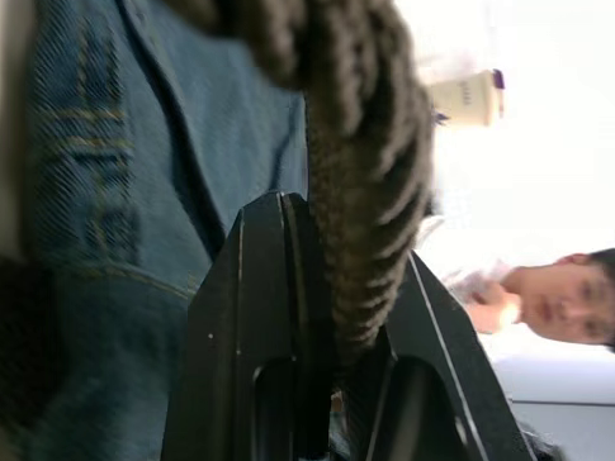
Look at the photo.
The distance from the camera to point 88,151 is 11 centimeters.
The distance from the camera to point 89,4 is 12 centimeters.
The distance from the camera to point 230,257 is 7 centimeters.
